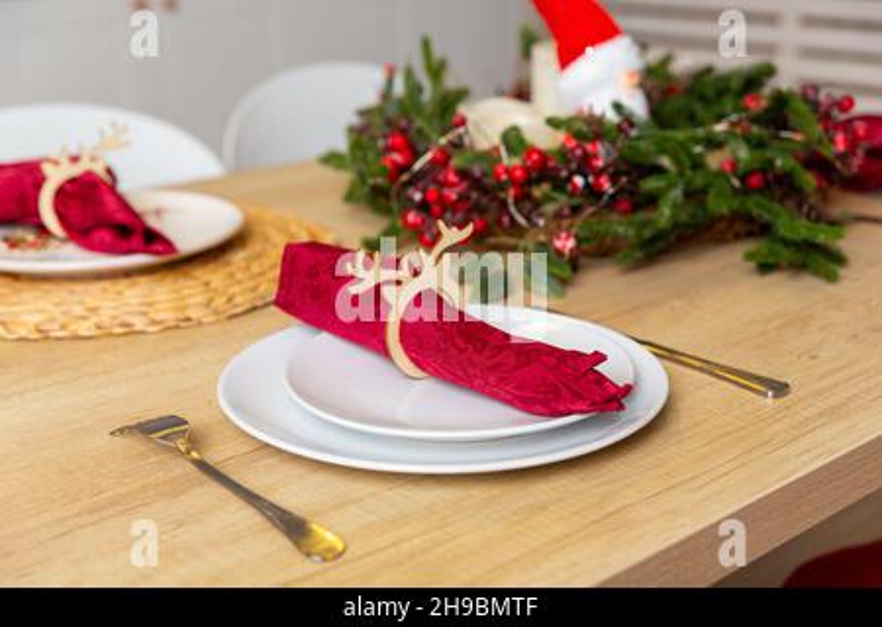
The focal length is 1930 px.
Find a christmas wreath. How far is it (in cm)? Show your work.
Location: (614, 169)
Edges: (324, 161), (849, 173)
Size in the image = sqrt((849 - 324)^2 + (173 - 161)^2) = 525 px
Actual size: about 41.8 cm
Depth = focal length * actual size / size in the image = 1930 * 41.8 / 525 = 153.7 cm
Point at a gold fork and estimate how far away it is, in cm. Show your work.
Location: (273, 512)
Edges: (142, 422), (338, 557)
Size in the image = sqrt((338 - 142)^2 + (557 - 422)^2) = 238 px
Actual size: about 13.1 cm
Depth = focal length * actual size / size in the image = 1930 * 13.1 / 238 = 106.2 cm
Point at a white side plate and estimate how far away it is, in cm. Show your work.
Location: (432, 398)
Edges: (294, 398), (632, 367)
Size in the image = sqrt((632 - 294)^2 + (398 - 367)^2) = 339 px
Actual size: about 20.8 cm
Depth = focal length * actual size / size in the image = 1930 * 20.8 / 339 = 118.4 cm
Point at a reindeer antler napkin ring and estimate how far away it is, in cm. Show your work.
Location: (410, 287)
Edges: (387, 349), (445, 224)
Size in the image = sqrt((445 - 387)^2 + (349 - 224)^2) = 138 px
Actual size: about 8.7 cm
Depth = focal length * actual size / size in the image = 1930 * 8.7 / 138 = 121.7 cm
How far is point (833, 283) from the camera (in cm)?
146.9
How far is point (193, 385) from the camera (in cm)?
127.3
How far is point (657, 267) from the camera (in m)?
1.520
